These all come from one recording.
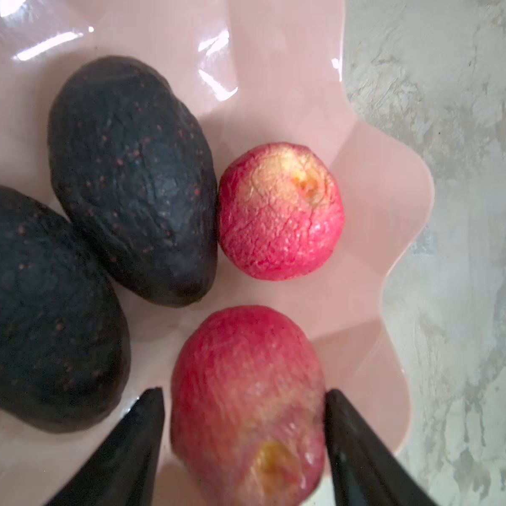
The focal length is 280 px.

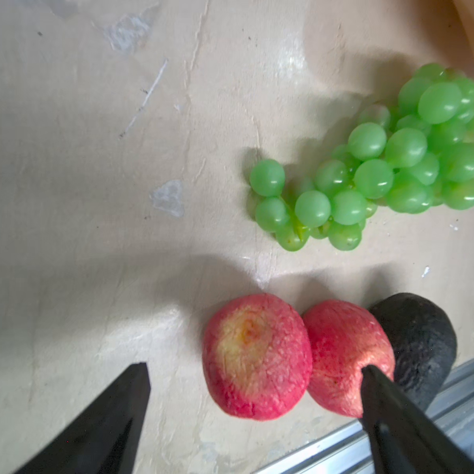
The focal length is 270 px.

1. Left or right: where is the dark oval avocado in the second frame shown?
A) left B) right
B
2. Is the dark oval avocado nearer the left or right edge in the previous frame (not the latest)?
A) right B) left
B
